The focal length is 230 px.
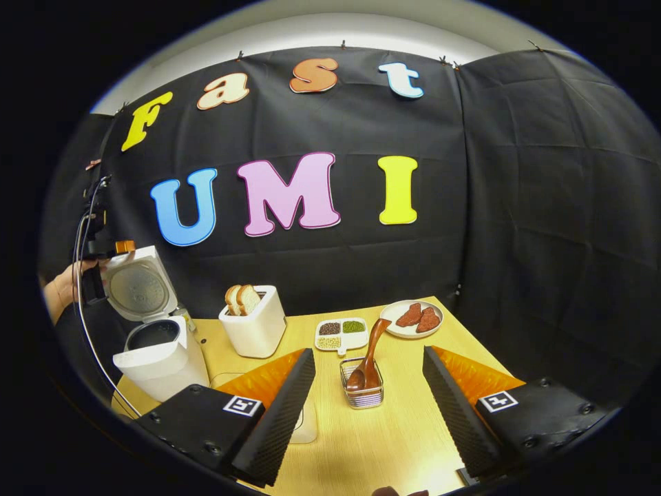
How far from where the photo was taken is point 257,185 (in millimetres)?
761

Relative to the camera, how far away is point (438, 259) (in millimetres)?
877

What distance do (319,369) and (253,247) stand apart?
54.3 centimetres

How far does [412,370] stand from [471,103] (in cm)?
118.9

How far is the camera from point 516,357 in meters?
0.551

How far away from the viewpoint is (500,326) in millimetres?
666

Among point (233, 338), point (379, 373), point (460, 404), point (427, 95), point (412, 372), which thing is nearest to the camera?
point (460, 404)

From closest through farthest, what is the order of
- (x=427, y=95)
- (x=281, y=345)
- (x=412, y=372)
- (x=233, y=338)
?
1. (x=412, y=372)
2. (x=233, y=338)
3. (x=281, y=345)
4. (x=427, y=95)

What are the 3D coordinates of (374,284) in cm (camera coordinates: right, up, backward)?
(17.6, -16.7, -87.9)

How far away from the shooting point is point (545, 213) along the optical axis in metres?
0.458

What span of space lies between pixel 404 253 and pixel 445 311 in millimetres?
321

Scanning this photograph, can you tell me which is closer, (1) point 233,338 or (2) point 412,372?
(2) point 412,372

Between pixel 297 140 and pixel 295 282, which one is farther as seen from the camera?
pixel 295 282

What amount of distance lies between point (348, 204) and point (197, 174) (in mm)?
629

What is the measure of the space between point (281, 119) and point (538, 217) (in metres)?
1.015

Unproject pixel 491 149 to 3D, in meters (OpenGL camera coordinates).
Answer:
(0.623, 0.463, -0.633)

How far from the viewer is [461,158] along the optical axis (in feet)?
2.550

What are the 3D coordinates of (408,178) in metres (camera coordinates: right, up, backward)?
(0.296, 0.313, -0.789)

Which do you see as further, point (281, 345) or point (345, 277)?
point (345, 277)

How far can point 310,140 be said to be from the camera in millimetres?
735

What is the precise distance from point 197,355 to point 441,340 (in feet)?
2.189

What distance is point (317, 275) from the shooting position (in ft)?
2.799

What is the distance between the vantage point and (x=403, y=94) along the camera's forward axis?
2.291 feet
